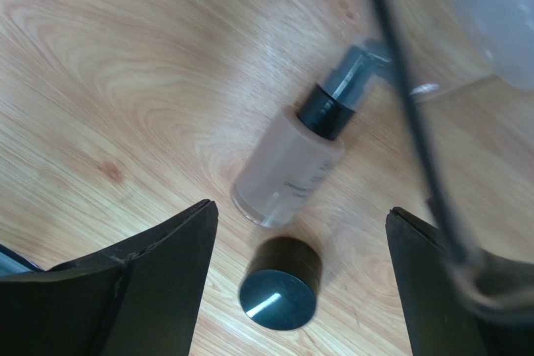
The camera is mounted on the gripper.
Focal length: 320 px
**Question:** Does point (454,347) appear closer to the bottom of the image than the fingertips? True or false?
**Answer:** true

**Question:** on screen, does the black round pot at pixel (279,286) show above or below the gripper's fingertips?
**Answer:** below

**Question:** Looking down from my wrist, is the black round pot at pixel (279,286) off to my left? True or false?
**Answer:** true

